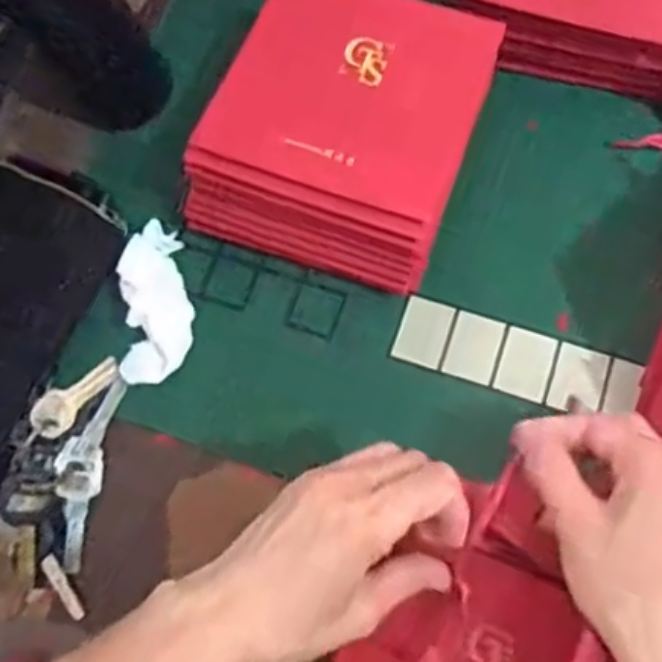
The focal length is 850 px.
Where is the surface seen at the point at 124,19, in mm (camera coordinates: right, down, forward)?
(-133, -202, 534)

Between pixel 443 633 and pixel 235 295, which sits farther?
pixel 235 295

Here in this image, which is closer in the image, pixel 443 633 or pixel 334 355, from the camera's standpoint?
pixel 443 633

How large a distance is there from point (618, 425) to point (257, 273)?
232mm

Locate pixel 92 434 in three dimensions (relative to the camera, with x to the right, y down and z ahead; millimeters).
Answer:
(-136, 57, 506)

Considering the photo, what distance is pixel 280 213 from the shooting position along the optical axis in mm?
479

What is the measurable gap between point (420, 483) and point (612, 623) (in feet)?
0.317

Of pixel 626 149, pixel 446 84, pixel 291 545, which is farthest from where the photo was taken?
pixel 626 149

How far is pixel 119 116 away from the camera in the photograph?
0.580m

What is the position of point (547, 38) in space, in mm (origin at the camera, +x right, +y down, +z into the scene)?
(135, -183, 507)

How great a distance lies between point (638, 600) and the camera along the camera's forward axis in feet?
1.193

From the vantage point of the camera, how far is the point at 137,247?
1.666 feet

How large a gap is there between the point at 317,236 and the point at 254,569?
0.189m

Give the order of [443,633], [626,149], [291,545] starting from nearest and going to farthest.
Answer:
[291,545], [443,633], [626,149]

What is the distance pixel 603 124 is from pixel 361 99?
164 millimetres

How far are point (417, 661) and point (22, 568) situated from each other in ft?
0.727

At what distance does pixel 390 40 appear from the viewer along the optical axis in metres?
0.480

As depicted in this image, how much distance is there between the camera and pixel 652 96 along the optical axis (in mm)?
506

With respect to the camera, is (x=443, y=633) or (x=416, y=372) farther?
(x=416, y=372)

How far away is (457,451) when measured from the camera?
485mm

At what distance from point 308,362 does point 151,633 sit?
0.605ft

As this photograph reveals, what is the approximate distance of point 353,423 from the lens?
50.2 centimetres

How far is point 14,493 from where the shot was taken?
1.561 ft
